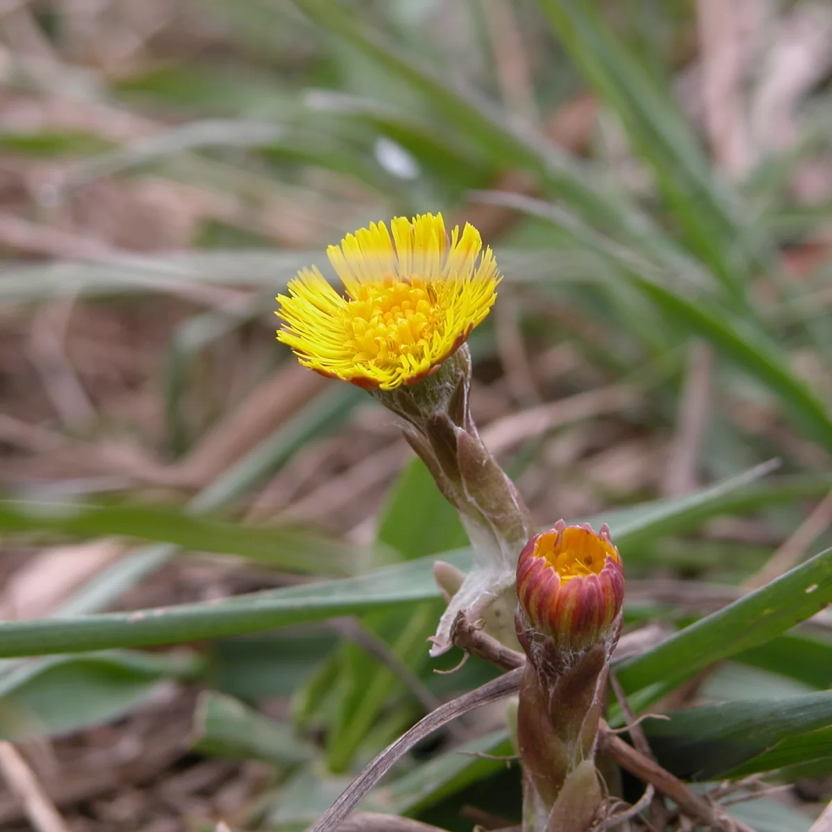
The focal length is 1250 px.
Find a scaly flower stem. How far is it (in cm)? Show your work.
Position in the image: (466, 488)
Edge pixels: (437, 369), (509, 643)
Apparent span = sqrt((509 - 437)^2 + (643 - 369)^2) = 283 px
Physical span ≈ 3.1 cm
Distance = focal length * physical span / apparent span = 1250 * 3.1 / 283 = 13.7 cm
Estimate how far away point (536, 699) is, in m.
0.132
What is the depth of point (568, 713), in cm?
13.2
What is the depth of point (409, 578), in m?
0.175
